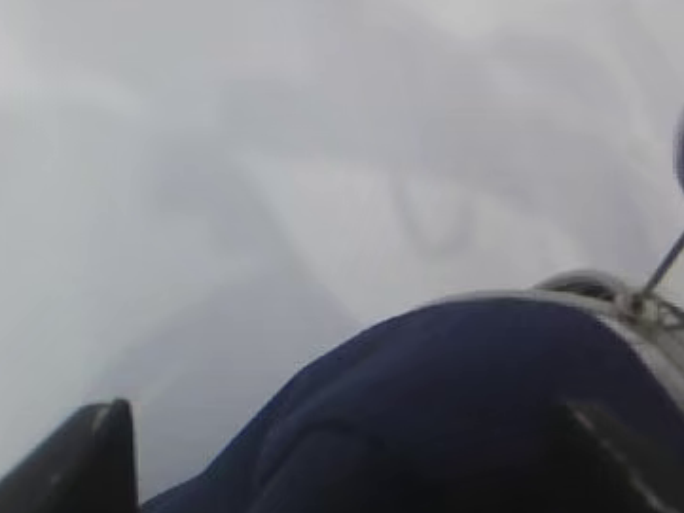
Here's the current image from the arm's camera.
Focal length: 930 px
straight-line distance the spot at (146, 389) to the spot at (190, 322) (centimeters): 3.2
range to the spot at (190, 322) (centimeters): 34.5
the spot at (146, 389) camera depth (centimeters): 32.5
